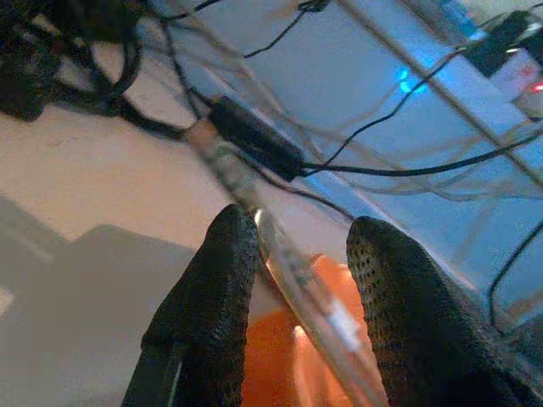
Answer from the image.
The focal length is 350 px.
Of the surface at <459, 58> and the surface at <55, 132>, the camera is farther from the surface at <459, 58>.
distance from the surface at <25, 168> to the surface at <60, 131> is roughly 5.0 cm
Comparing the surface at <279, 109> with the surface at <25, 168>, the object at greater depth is the surface at <279, 109>.
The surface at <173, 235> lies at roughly 22.7 cm from the camera.
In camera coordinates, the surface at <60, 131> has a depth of 23.2 cm.
